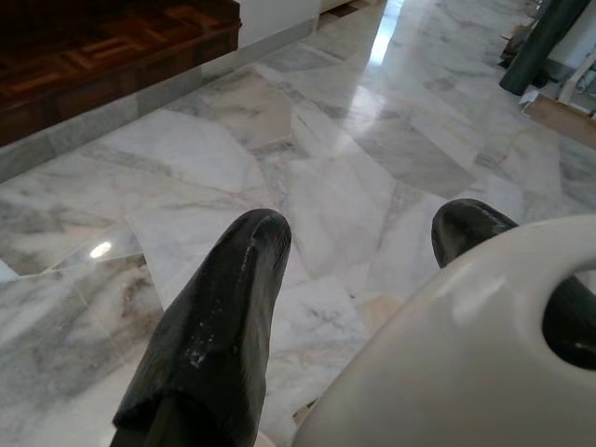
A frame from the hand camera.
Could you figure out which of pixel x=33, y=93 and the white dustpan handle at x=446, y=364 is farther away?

pixel x=33, y=93

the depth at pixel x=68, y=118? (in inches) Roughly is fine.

around 41 in

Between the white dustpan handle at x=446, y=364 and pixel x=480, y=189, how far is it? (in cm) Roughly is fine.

around 146 cm

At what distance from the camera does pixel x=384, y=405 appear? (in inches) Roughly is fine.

around 3 in

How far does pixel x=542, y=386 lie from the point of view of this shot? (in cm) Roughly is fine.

around 6 cm

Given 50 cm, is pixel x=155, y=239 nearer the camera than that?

nope

